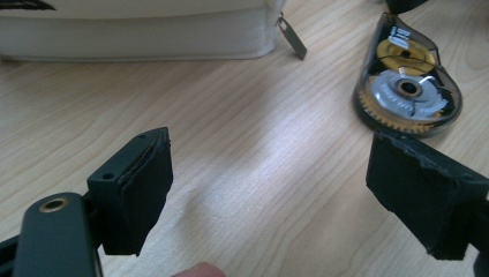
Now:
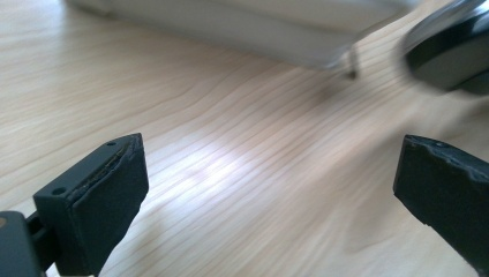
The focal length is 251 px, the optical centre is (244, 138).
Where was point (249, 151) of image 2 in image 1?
hidden
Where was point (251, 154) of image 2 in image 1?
hidden
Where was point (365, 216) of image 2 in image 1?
[307, 249]
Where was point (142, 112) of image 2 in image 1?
[35, 165]
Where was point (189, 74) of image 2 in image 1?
[93, 106]
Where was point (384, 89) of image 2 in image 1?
[345, 62]
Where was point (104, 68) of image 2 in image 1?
[1, 123]
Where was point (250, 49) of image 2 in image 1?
[165, 57]
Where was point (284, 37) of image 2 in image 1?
[187, 35]
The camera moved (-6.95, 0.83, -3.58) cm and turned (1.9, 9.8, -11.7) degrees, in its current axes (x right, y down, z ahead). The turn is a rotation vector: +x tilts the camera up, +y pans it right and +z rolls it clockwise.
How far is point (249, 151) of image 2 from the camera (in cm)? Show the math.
Match in image 1: hidden, so can't triangulate
Depth by eye ≈ 14.5 cm
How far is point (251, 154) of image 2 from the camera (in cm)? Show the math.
Match in image 1: hidden, so can't triangulate
Depth by eye ≈ 14.4 cm
